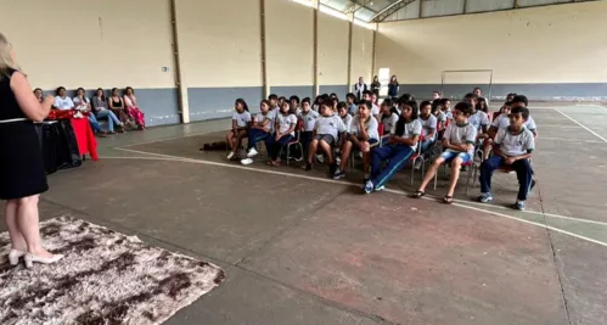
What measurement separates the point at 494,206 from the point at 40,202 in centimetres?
447

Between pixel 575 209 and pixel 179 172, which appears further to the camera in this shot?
pixel 179 172

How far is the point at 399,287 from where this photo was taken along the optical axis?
228cm

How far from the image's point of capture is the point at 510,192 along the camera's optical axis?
164 inches

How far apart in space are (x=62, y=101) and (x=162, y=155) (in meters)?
2.95

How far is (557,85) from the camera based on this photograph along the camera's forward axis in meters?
18.1

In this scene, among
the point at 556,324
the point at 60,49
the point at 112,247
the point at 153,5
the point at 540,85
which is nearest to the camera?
the point at 556,324

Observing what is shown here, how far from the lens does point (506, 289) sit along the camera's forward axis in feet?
7.57

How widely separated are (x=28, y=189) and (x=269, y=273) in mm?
1562

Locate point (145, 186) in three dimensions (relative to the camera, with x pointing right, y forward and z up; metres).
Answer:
(-1.83, 4.15, -0.28)

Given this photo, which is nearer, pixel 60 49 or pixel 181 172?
pixel 181 172

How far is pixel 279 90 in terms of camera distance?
1426cm

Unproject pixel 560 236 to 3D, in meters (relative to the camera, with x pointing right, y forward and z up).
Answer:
(1.98, 3.04, -0.58)

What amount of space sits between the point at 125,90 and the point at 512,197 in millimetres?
8131

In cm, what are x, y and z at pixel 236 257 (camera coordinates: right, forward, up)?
(-48, 257, -66)

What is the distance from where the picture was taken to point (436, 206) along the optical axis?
146 inches

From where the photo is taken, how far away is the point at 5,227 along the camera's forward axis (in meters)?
2.99

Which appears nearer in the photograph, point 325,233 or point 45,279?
point 45,279

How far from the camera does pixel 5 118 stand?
1.99 m

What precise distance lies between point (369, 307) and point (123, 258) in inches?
64.6

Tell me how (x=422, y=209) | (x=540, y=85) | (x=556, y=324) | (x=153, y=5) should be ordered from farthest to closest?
1. (x=540, y=85)
2. (x=153, y=5)
3. (x=422, y=209)
4. (x=556, y=324)

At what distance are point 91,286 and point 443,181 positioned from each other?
382cm

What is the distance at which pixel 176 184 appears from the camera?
4281 mm
